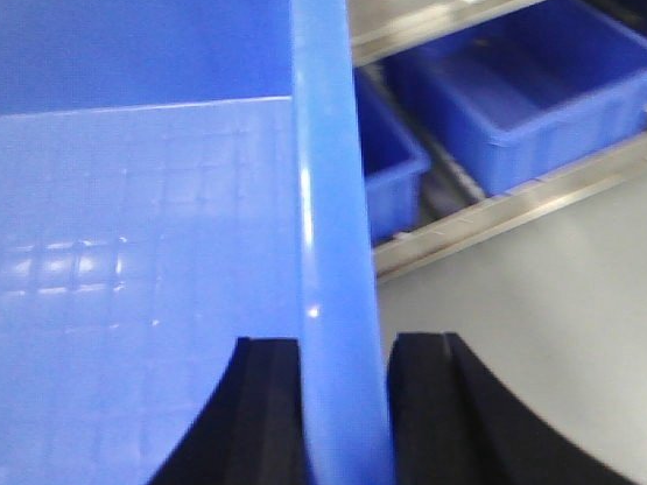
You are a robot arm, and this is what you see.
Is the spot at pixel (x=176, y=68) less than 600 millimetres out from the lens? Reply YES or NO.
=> YES
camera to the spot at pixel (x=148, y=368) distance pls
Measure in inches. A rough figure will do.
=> 11 inches
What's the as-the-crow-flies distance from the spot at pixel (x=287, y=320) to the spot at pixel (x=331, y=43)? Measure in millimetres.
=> 161 millimetres
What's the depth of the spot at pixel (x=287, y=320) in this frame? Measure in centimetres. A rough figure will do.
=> 29 centimetres
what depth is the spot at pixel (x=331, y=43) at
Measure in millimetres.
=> 166 millimetres
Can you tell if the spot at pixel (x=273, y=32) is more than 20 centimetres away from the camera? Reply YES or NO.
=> YES
